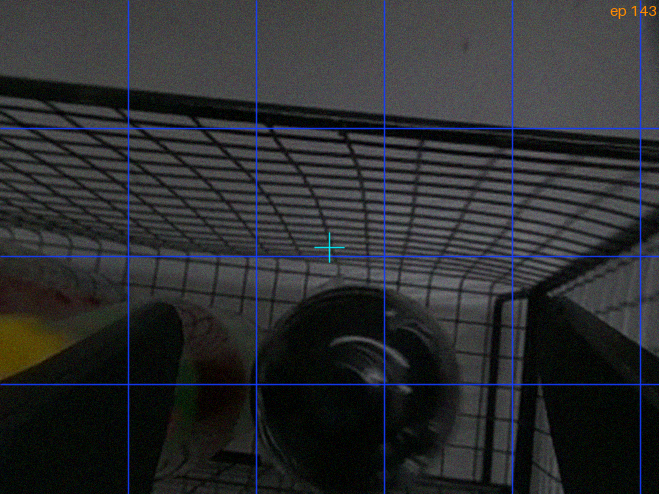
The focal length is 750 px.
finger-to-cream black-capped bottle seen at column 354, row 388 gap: 1.4 inches
